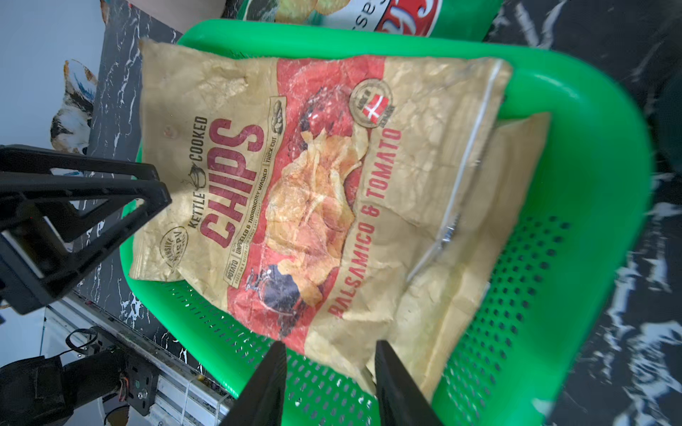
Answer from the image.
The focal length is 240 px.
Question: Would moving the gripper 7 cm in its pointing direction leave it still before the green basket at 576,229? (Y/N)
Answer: N

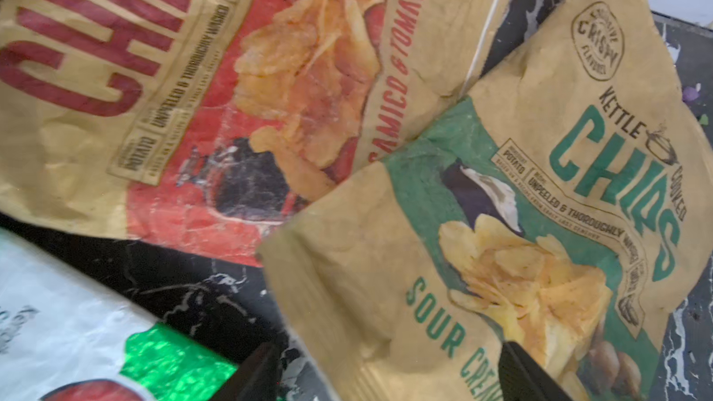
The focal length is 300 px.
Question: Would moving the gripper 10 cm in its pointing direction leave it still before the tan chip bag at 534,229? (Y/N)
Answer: N

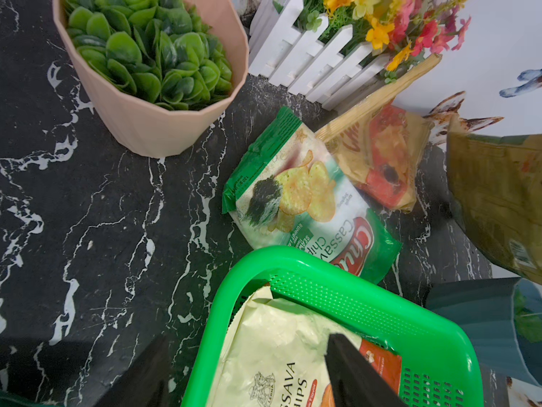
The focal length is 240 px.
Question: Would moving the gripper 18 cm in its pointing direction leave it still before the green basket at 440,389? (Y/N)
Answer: N

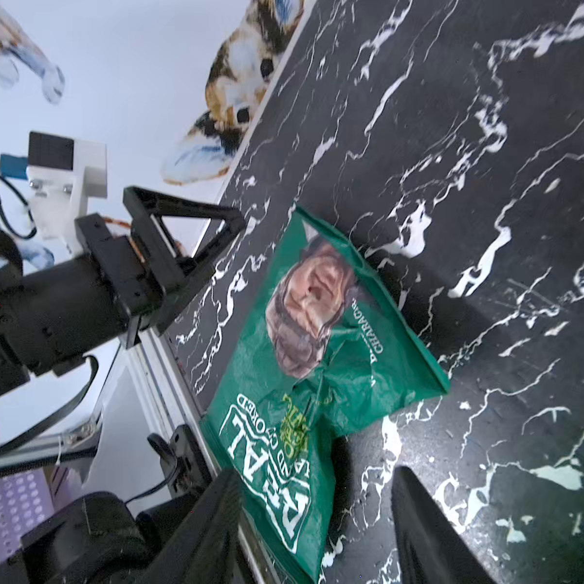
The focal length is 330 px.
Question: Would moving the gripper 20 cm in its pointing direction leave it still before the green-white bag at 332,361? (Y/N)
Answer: N

